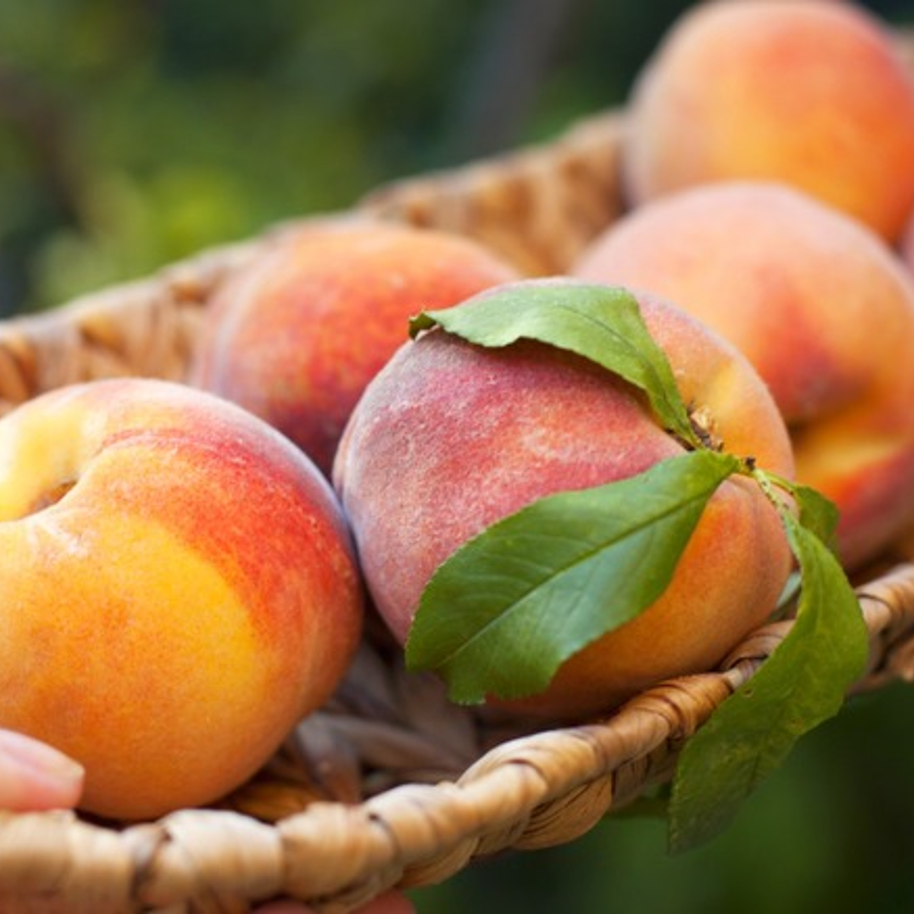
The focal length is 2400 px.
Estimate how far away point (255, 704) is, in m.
0.388
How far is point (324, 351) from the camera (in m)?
0.448
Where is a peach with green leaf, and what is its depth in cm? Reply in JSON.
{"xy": [130, 589], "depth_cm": 37.8}
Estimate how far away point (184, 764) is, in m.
0.384
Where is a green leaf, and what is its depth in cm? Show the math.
Pixel: (775, 698)
Edges: (679, 848), (846, 576)
Apparent span = sqrt((846 - 679)^2 + (848 - 576)^2) = 319 px
Real span: about 5.0 cm
Distance from the camera = focal length * real span / apparent span = 2400 * 5.0 / 319 = 37.6 cm
